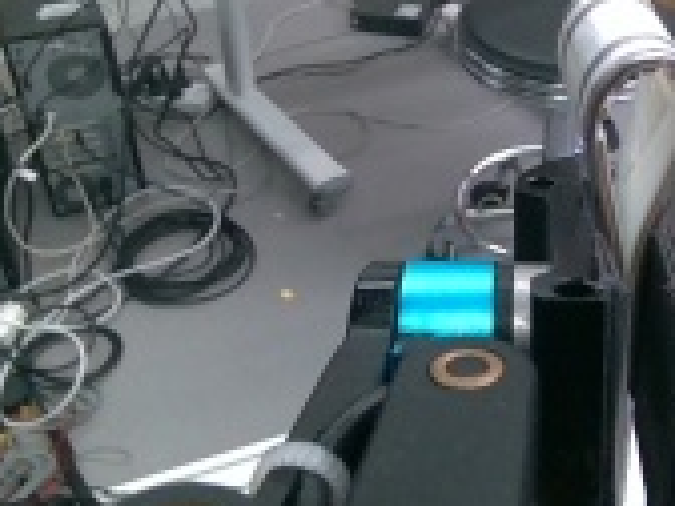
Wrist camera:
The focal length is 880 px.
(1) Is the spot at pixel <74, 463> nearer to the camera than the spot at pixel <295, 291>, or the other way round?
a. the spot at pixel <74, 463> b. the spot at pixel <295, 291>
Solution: a. the spot at pixel <74, 463>
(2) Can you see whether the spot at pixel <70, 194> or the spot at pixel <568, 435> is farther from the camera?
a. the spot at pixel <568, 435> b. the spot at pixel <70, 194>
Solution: b. the spot at pixel <70, 194>
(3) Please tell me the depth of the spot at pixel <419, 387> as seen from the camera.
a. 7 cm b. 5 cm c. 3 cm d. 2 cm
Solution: a. 7 cm
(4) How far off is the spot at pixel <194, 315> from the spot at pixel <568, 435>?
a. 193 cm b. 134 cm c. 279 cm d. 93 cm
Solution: b. 134 cm
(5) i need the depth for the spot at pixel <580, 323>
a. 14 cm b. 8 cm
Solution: b. 8 cm
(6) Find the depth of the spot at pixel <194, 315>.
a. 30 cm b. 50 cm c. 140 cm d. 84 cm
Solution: c. 140 cm
